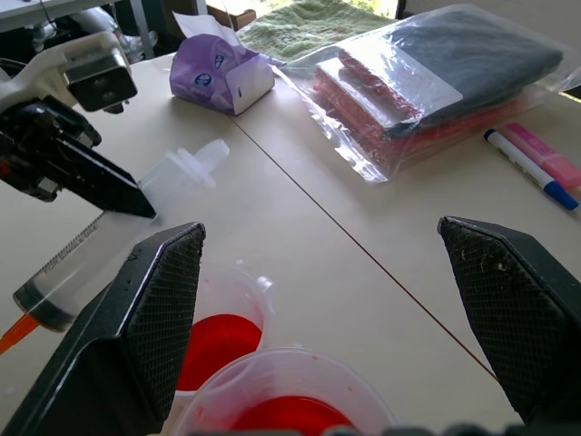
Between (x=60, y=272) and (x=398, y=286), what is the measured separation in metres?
0.252

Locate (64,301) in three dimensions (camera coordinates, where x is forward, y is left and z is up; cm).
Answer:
(22.3, 13.9, -5.2)

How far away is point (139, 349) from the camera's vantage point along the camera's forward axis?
0.061 meters

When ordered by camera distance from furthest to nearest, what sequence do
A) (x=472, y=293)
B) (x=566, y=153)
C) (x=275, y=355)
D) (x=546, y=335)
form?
1. (x=566, y=153)
2. (x=275, y=355)
3. (x=472, y=293)
4. (x=546, y=335)

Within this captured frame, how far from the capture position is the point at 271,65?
493 mm

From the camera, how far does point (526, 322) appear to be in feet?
0.217

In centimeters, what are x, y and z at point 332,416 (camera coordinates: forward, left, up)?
(19.9, -2.6, -11.1)

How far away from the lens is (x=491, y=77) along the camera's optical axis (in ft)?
1.329

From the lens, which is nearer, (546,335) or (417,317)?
(546,335)

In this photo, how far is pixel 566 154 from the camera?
0.400 metres

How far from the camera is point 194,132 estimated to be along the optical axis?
465mm

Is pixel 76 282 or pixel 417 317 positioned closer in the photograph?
pixel 76 282

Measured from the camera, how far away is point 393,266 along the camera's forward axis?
1.044 feet

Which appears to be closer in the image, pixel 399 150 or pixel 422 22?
pixel 399 150

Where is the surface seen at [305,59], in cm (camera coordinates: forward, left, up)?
(48.5, -2.6, 21.5)

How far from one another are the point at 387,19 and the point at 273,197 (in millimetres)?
481

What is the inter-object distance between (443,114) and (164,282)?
0.385 metres

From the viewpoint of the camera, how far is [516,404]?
2.76 inches

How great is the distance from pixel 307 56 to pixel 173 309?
18.62 inches

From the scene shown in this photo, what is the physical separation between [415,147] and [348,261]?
0.159 m

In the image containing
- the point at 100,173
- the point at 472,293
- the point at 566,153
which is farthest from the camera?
the point at 566,153

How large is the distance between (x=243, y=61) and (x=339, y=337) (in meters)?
0.357

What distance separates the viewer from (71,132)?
22.2cm
